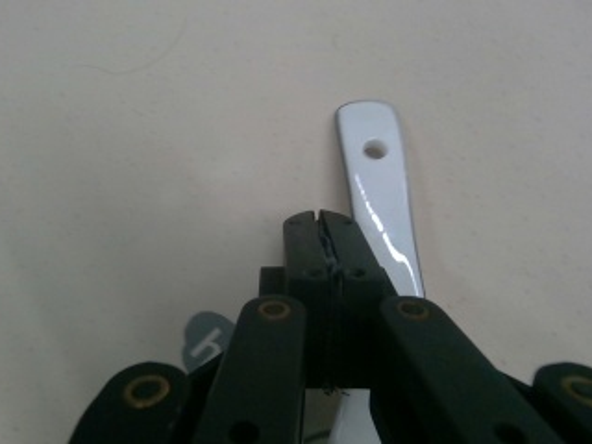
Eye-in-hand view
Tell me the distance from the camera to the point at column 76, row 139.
130mm

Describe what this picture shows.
A black gripper with closed jaws is above a glossy white handle with a hole near its end, with a small grey shape bearing a white mark to the left.

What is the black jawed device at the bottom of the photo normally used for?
Gripping and picking up objects

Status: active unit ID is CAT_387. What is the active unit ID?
The active unit ID is CAT_387.

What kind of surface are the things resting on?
A plain, pale surface

